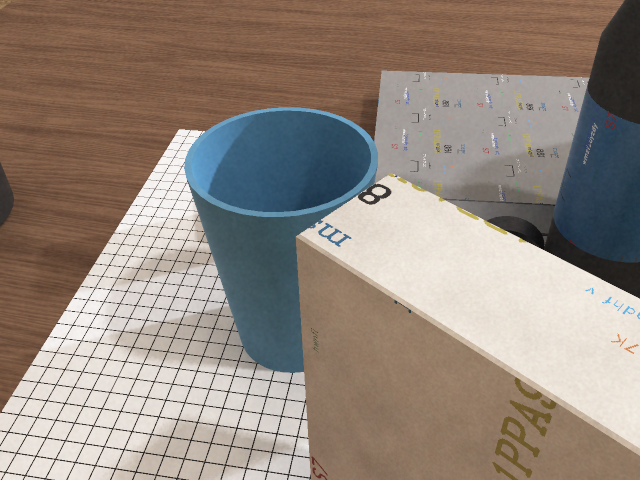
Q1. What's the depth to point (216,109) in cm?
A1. approximately 52.6 centimeters

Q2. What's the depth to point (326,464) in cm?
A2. approximately 22.7 centimeters

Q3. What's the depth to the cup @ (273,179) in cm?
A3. approximately 32.6 centimeters

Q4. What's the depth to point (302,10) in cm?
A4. approximately 67.1 centimeters

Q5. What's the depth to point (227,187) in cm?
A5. approximately 31.2 centimeters

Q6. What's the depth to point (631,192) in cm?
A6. approximately 29.9 centimeters

